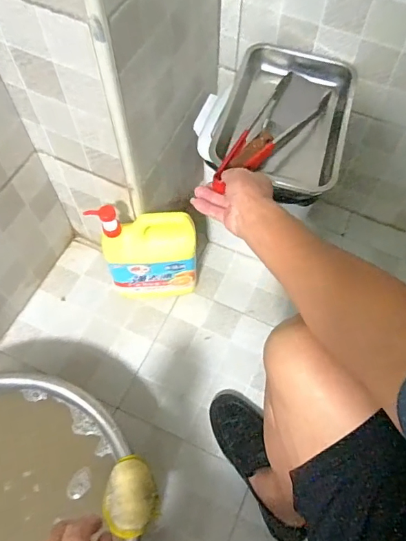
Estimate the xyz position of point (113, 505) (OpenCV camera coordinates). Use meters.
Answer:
(-0.140, 0.375, 0.693)

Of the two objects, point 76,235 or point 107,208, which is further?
point 76,235

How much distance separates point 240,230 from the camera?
539 millimetres

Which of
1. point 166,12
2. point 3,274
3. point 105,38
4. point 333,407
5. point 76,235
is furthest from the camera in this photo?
point 76,235

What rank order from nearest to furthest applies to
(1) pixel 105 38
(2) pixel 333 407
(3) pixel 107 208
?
(2) pixel 333 407 → (1) pixel 105 38 → (3) pixel 107 208

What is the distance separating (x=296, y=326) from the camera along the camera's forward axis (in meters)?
0.46

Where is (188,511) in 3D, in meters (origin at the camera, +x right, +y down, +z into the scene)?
(-0.026, 0.470, 0.839)

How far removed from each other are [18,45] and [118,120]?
6.21 inches

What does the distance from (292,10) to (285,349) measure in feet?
2.10

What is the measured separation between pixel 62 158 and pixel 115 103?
238 millimetres

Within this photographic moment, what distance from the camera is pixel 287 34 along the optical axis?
81.1cm

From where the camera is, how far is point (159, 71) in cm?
73.6

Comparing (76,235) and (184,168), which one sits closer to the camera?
(184,168)

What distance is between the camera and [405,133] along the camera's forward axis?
92.4cm

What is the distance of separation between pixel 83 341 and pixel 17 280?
0.19 metres

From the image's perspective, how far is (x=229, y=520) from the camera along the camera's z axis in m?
0.83

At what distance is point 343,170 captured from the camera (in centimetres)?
104.2

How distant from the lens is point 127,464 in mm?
703

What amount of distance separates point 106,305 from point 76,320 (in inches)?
2.91

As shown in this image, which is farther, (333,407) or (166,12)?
(166,12)

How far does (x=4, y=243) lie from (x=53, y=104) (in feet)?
1.05

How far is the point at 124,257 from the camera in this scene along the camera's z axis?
83.3 centimetres

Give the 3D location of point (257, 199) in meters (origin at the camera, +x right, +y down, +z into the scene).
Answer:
(0.067, -0.085, 0.520)
